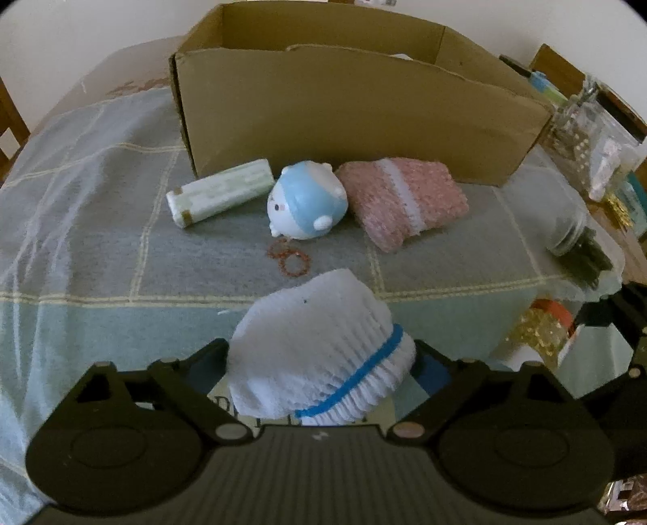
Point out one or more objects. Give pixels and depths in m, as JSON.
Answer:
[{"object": "open cardboard box", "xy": [356, 109], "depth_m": 0.169}, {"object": "pale green pack", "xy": [220, 194], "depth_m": 0.159}]

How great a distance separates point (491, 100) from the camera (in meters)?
0.163

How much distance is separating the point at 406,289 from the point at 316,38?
31.5 cm

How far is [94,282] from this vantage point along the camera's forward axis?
0.158m

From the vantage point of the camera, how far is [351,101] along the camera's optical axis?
16.4 cm

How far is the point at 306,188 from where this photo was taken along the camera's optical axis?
0.159m

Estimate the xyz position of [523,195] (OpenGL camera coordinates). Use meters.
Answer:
(0.211, 0.079, -0.256)

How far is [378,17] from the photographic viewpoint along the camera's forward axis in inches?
10.30

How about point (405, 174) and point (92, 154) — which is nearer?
point (405, 174)

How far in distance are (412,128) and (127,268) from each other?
21.4 cm

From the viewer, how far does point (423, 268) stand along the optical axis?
0.631 ft

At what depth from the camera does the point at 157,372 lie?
8.1cm

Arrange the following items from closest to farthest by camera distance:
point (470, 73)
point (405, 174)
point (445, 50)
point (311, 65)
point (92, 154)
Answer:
point (311, 65) → point (405, 174) → point (92, 154) → point (470, 73) → point (445, 50)

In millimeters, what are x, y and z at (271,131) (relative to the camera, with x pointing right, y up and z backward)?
(-32, 90, -179)

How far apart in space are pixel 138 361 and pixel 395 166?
0.201 m

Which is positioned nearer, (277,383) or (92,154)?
(277,383)

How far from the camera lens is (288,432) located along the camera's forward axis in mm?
60

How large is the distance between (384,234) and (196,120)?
0.458 feet
